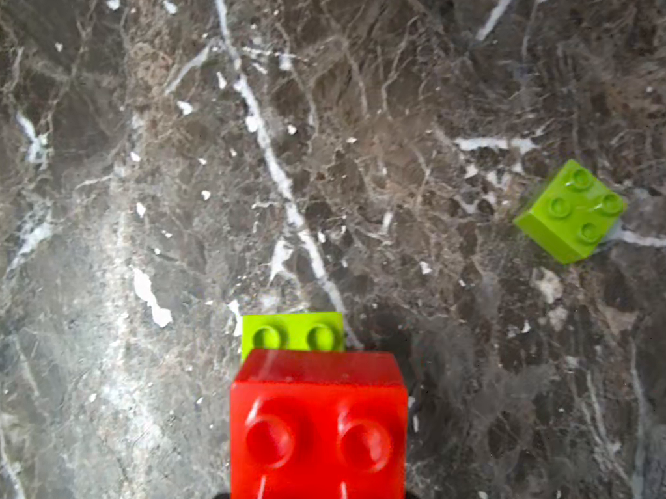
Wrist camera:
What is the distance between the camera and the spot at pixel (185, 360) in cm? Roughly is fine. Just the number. 21
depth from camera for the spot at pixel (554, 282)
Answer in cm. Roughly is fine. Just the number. 22
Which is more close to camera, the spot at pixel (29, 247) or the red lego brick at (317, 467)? red lego brick at (317, 467)
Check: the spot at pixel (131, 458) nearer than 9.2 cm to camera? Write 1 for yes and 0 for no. 0
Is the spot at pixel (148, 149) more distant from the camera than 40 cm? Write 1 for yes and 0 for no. 0
